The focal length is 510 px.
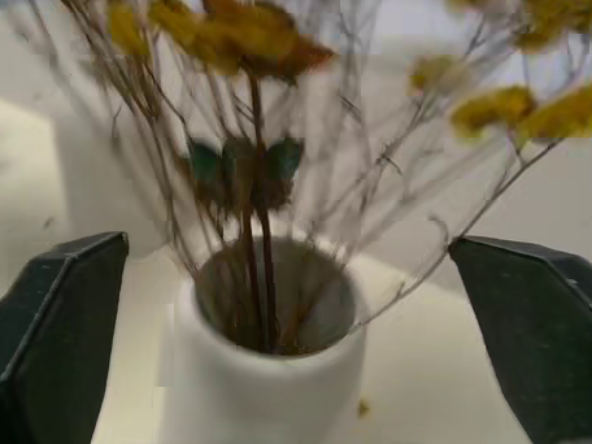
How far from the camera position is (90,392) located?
0.252ft

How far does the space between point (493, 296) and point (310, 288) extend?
10.0cm

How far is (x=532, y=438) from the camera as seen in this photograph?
0.083 meters

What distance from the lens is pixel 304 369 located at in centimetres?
18.1

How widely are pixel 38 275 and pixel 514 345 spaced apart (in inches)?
2.95

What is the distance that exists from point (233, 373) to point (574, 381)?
0.120m

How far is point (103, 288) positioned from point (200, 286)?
0.092 metres

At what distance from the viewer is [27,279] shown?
0.069 metres

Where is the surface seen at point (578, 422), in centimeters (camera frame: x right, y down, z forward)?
(3.8, 2.7, 7.3)

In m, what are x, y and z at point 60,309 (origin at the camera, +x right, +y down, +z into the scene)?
(-0.032, 0.012, 0.067)

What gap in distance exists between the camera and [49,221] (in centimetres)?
35.8

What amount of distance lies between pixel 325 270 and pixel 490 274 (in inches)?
3.80

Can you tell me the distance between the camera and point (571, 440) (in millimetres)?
74

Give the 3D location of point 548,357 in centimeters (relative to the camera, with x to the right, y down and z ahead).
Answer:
(3.7, 2.0, 7.9)

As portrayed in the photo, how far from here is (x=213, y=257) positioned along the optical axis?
0.176m

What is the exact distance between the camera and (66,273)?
0.071 m

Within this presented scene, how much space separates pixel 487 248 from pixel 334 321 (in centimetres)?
10.9

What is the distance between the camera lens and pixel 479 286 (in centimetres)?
9.8
